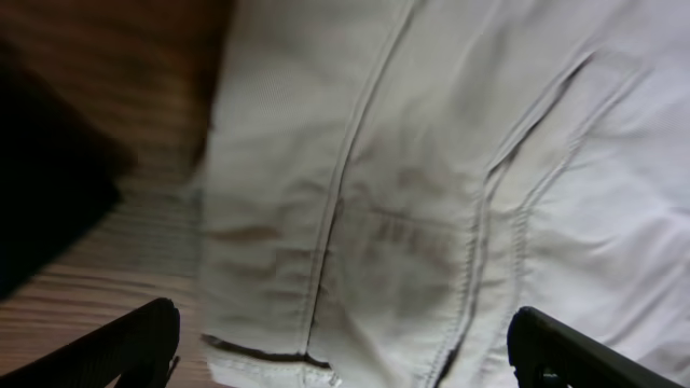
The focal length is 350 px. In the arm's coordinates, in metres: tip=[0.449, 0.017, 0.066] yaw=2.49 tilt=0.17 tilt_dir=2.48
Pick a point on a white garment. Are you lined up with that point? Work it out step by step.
White garment: at (446, 186)
Going straight down, the gripper lands at: (333, 274)
Error right in the picture ~ 0.039 m
Error up in the picture ~ 0.025 m
Picture right, in the arm's axes = (cos(yaw), sin(yaw)) = (cos(2.49), sin(2.49)) = (-0.795, 0.606)
Picture up, in the arm's axes = (-sin(yaw), cos(yaw)) = (-0.606, -0.795)
Move = error right * picture right + error up * picture up = 0.039 * (-0.795, 0.606) + 0.025 * (-0.606, -0.795) = (-0.046, 0.004) m
Goal = tip + move = (0.449, 0.017) + (-0.046, 0.004) = (0.403, 0.021) m
Length of the move = sqrt((-0.046)**2 + 0.004**2) = 0.046 m
Lined up (within 0.02 m)? 0.046 >= 0.02, so no
